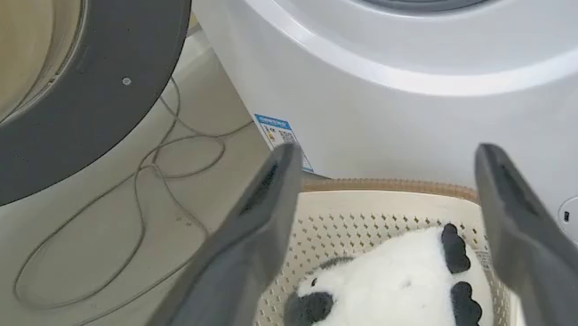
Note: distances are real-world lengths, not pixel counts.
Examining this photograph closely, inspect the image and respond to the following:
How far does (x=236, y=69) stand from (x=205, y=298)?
0.549 meters

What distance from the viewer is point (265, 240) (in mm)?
88

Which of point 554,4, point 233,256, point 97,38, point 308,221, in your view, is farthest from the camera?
point 308,221

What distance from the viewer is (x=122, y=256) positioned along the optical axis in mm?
781

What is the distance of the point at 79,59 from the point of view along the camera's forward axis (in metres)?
0.445

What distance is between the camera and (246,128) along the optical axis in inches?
35.98

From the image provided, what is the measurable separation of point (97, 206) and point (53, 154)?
0.447 m

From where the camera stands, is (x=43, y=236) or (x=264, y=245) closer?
(x=264, y=245)

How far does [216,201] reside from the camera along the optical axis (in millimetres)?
790

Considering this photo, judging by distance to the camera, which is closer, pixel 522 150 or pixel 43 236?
pixel 522 150

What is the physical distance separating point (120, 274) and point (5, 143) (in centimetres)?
34.6

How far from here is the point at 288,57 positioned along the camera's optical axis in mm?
510

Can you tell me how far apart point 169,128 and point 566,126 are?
84.7 centimetres

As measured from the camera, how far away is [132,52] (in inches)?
18.39

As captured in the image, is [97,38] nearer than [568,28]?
No

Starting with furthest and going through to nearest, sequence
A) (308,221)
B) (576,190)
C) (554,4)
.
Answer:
(308,221) > (576,190) > (554,4)

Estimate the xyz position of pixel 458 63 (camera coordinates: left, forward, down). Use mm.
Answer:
(-157, 382, -93)

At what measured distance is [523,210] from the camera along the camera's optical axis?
0.080 m

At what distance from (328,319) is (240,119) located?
0.577 meters

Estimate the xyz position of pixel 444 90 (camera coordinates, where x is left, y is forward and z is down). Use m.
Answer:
(-0.149, 0.400, -0.070)

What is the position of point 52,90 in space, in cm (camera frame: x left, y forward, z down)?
(21.7, 45.2, -6.9)

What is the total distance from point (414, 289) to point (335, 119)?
0.761ft

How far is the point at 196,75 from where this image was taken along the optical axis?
1.174 meters
